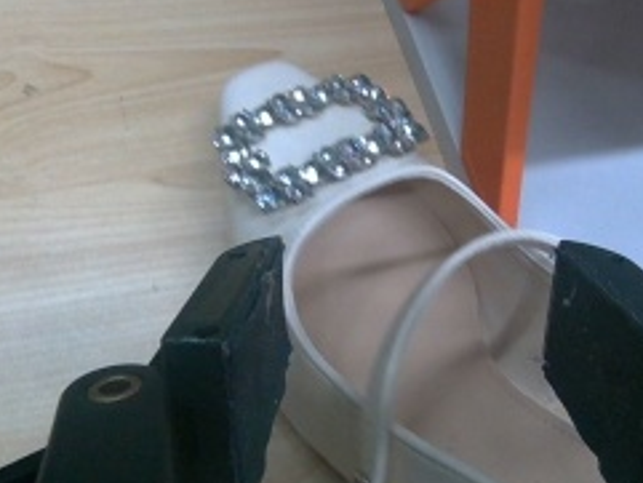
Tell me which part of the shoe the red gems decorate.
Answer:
The gems are clear and silvery, not red; they're near the toe.
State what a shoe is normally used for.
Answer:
A shoe is worn on the foot to protect it and make walking comfortable.
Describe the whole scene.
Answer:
A pale shoe with a sparkling, gem-covered ornament near its toe rests on a light wood-grain surface. The dark jaws of a gripper reach in from the bottom, on either side of the shoe's strap. An orange upright piece and a pale grey surface are visible at the upper right.
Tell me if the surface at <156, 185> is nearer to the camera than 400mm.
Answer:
Yes.
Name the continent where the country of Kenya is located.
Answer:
Kenya is located in Africa.
